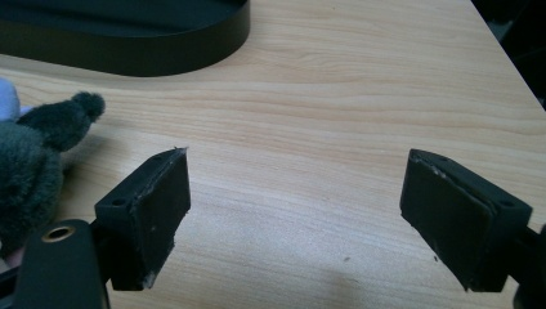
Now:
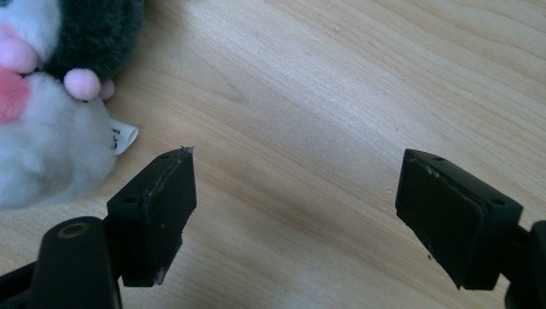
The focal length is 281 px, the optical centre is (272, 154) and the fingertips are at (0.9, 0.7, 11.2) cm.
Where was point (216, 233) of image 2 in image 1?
out of view
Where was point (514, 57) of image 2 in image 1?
[401, 116]
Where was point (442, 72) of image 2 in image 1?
[348, 142]
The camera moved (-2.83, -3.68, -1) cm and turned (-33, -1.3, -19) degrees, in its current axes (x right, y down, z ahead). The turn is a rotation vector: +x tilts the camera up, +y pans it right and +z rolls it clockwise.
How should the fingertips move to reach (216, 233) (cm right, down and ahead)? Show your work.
Match in image 1: out of view, so can't triangulate
Estimated depth ≈ 12.7 cm
Right of the camera = (x - centre x) · depth / focal length = (216 - 272) · 12.7 / 281 = -2.5 cm
Down from the camera = (y - centre y) · depth / focal length = (233 - 154) · 12.7 / 281 = 3.6 cm
From the fingertips = (right, down, depth) - fingertips = (-2.5, 3.6, 12.7) - (0.9, 0.7, 11.2) = (-3.4, 2.9, 1.5) cm
Would the fingertips close on that exact spot? no
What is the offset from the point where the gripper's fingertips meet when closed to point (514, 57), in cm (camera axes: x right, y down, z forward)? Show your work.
Match in image 1: (401, 116)
Lens distortion: small
Corrected for the turn = (401, 116) rotated by (33, 1.3, 19) degrees = (479, -19)
Disparity in y = -19 - 57 = -76 px
Pixels from centre = -19 - 154 = -173 px
Depth = (focal length · move down - pixels from centre · move ahead) / disparity = (281 · (-3.68) - (-173) · (-1)) / (-76) = (-1034.08 - 173) / (-76) = -1207.08 / (-76) = 15.9 cm
Right of the camera = (x - centre x) · depth / focal length = (514 - 272) · 15.9 / 281 = 13.7 cm
Down from the camera = (y - centre y) · depth / focal length = (57 - 154) · 15.9 / 281 = -5.5 cm
From the fingertips = (right, down, depth) - fingertips = (13.7, -5.5, 15.9) - (0.9, 0.7, 11.2) = (12.8, -6.2, 4.7) cm
Would the fingertips close on that exact spot? no
